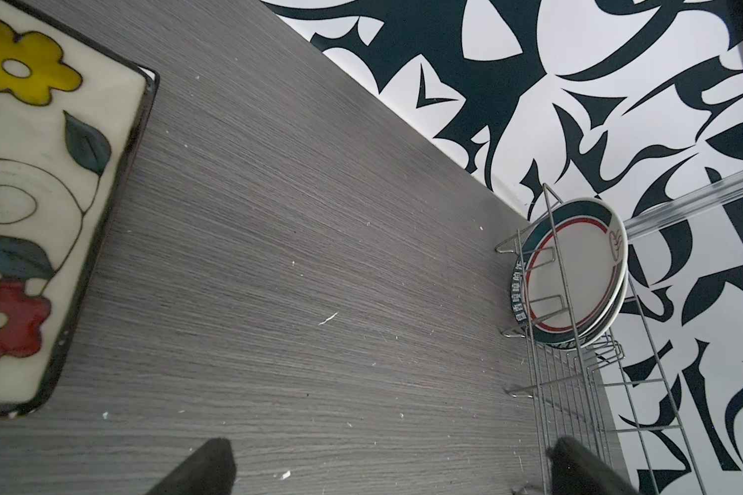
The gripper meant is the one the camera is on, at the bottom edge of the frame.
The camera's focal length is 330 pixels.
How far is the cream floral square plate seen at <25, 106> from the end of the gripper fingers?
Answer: 26.4 centimetres
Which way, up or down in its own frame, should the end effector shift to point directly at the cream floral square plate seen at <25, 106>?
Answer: up
